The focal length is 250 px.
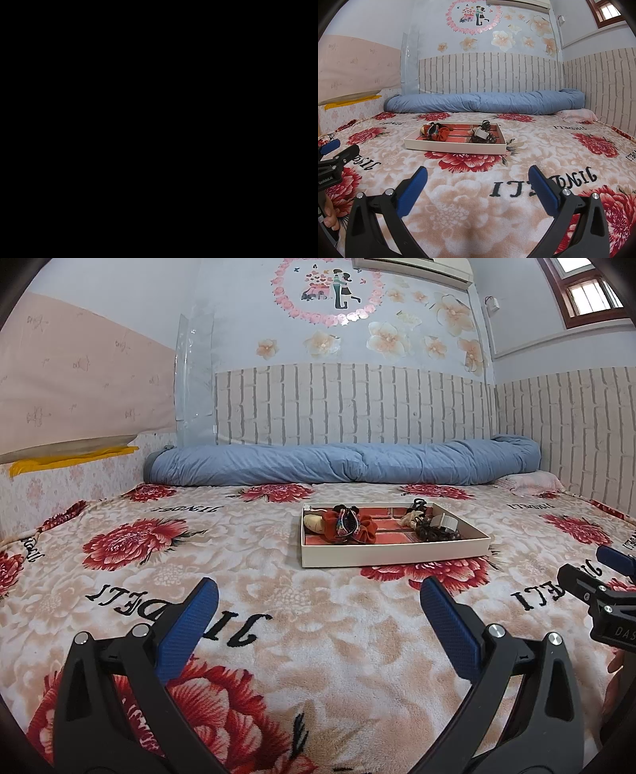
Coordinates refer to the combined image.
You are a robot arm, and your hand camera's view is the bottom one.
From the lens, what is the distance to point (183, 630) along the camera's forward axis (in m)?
0.074

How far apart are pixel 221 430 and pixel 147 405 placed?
0.495 m

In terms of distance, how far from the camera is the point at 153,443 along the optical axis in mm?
1029

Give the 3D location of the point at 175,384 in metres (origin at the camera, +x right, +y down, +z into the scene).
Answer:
(-0.860, -0.765, 1.159)

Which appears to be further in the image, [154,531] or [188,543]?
[154,531]

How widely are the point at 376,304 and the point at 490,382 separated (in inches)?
36.78

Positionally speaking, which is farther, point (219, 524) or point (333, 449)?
point (333, 449)

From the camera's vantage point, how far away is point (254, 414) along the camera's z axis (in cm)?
132.5

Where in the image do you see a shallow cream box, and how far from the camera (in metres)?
(393, 553), 0.352 metres

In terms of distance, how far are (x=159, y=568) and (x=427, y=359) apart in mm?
1650

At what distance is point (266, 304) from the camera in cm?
110.8

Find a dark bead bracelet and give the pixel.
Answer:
(431,533)

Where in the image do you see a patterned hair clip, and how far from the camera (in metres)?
(347, 522), 0.422 metres

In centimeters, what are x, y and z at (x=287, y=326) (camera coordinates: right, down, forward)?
(-18.2, -111.1, 116.3)

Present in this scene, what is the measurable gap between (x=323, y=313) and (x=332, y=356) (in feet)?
1.048

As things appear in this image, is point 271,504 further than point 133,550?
Yes

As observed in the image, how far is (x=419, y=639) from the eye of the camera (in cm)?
20.7

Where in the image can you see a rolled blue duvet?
(342, 464)

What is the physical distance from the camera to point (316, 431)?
4.449 feet

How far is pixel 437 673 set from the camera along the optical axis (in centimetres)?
16.0

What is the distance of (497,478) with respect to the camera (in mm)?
931

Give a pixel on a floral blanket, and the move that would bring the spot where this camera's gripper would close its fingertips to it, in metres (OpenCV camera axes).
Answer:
(278, 595), offset (-0.048, 0.070, 0.158)
